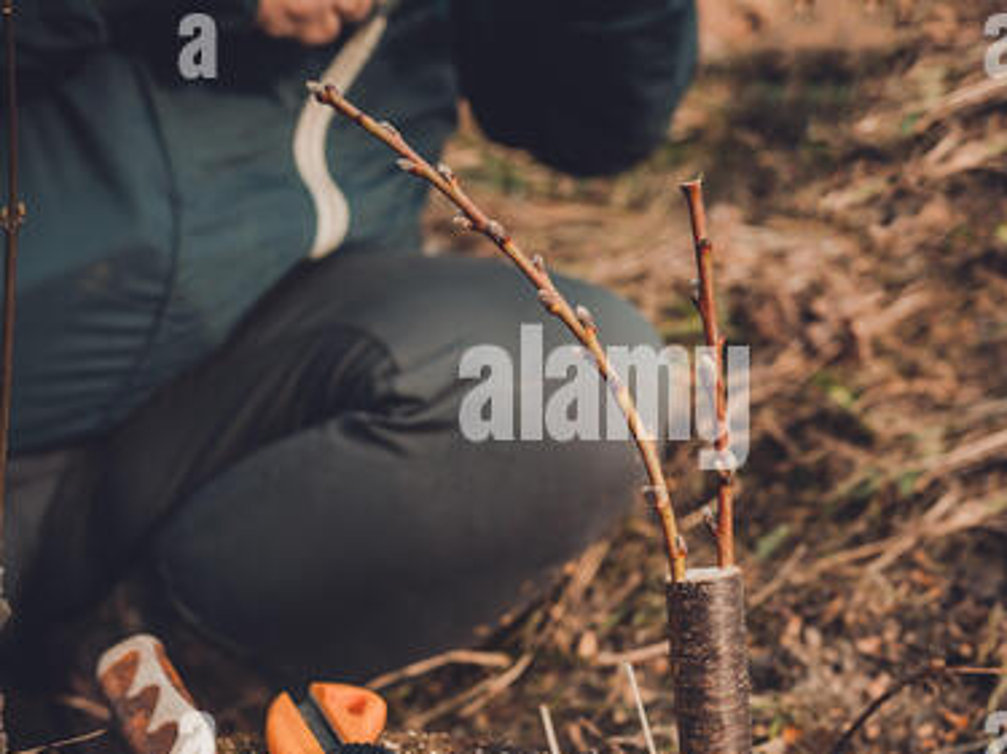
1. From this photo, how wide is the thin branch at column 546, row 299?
0.7 centimetres
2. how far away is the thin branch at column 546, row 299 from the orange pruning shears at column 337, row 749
24.1 centimetres
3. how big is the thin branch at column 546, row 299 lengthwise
21.8 centimetres
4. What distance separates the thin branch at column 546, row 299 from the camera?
59.4 centimetres
